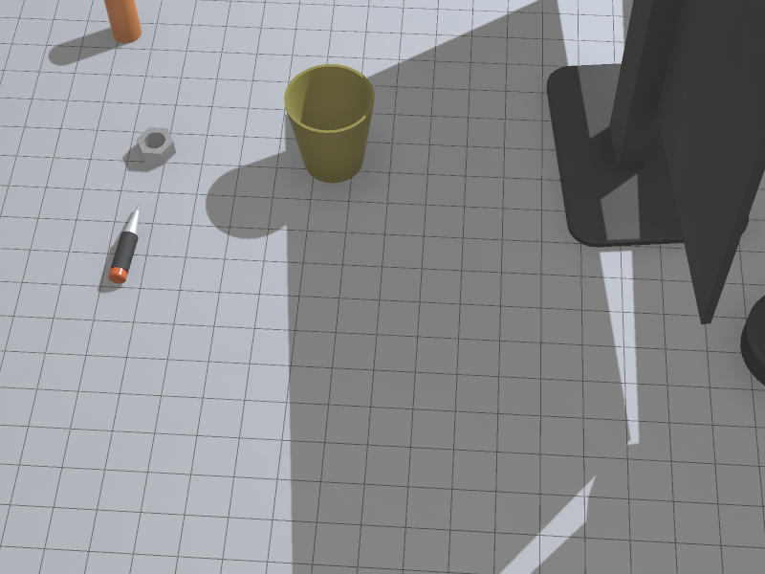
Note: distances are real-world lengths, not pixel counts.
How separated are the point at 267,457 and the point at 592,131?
460 mm

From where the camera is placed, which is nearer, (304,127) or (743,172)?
(743,172)

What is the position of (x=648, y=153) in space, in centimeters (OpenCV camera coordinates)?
(25.7, -12.9, 133.4)

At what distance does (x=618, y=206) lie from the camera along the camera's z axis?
1300mm

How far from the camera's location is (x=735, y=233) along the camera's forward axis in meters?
1.029

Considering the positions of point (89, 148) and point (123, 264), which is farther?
point (89, 148)

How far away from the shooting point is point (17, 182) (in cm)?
133.8

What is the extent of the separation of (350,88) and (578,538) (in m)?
0.471

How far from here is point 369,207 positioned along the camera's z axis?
131.6 centimetres

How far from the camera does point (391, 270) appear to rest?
1.276m

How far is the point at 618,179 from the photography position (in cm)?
131.7

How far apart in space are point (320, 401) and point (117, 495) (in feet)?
0.623

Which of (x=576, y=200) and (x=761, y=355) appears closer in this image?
(x=761, y=355)

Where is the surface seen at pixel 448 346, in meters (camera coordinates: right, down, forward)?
(0.058, 0.053, 1.230)

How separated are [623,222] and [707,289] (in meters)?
0.193

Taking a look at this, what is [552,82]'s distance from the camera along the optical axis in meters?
1.385

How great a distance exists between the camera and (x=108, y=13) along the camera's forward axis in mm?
1408
